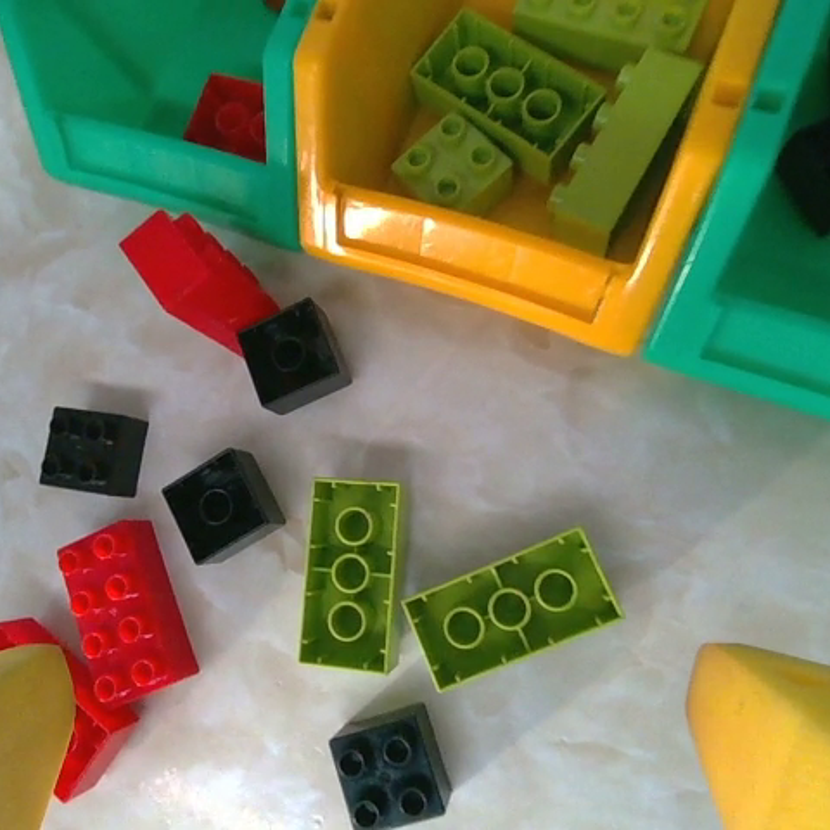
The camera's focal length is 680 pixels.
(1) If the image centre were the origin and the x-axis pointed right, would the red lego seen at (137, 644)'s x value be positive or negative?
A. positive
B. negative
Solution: B
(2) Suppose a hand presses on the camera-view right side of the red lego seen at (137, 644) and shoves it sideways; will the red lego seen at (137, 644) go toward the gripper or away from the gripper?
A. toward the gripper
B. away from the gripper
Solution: B
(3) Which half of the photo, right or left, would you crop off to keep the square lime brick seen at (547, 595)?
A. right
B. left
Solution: B
